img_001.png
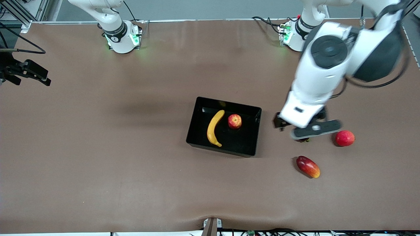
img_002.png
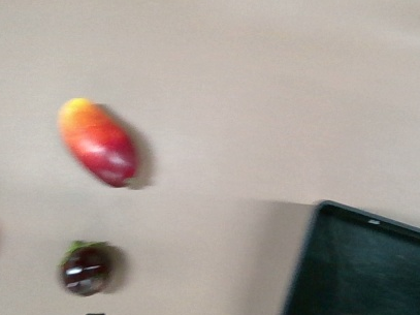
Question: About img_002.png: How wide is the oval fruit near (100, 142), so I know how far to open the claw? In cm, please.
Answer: 6.5 cm

